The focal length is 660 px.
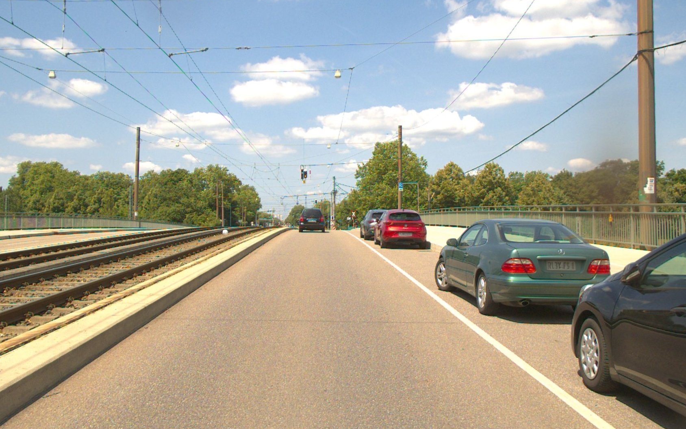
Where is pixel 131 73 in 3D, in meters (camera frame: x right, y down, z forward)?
(-10.41, -6.58, 32.00)

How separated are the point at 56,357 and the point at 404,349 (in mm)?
3529

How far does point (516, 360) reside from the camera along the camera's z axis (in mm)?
6744

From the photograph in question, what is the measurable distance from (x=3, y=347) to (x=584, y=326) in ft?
17.5

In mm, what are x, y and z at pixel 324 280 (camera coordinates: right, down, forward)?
(-397, 1320, 13727)

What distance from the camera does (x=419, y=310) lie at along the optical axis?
1002cm

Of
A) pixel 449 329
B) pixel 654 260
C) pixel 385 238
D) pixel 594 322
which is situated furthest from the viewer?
pixel 385 238

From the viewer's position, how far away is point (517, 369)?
642 cm

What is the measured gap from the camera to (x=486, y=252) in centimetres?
993

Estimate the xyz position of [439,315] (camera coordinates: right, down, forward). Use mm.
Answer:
(1392, 1391, 9516)

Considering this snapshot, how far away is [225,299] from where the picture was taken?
10.7 meters

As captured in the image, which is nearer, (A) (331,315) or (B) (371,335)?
(B) (371,335)

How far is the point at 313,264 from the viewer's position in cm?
1745

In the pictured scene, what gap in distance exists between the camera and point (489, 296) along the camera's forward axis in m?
9.49

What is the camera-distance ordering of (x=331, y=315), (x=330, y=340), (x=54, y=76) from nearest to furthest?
(x=330, y=340)
(x=331, y=315)
(x=54, y=76)

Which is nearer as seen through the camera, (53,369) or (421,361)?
(53,369)

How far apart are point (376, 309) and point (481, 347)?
2871mm

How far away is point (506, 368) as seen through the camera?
6.45 meters

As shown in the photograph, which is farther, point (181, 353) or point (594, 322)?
point (181, 353)

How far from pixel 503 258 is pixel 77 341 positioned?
18.7 ft

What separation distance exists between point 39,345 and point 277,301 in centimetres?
488

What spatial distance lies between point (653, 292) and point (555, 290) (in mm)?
3937

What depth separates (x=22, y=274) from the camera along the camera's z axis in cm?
1247
